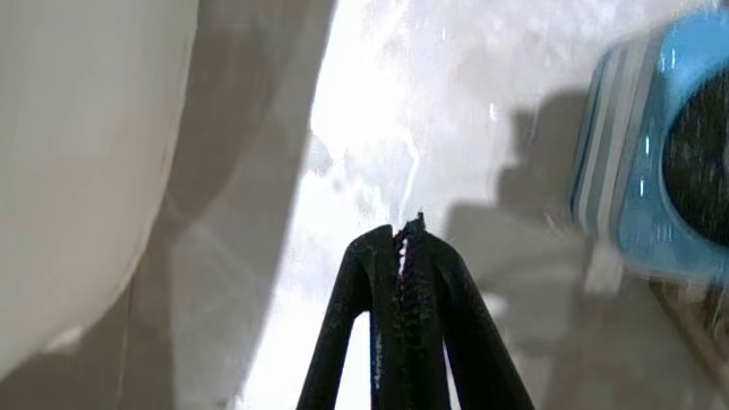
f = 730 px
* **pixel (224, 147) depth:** 48.1cm
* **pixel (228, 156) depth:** 48.1cm
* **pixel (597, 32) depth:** 44.9cm
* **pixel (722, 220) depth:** 28.9cm
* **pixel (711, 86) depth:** 28.5cm
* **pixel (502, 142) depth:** 46.3cm
